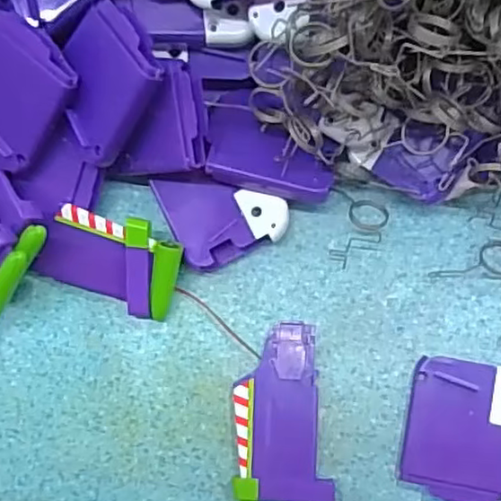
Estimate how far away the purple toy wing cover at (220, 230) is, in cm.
29.7
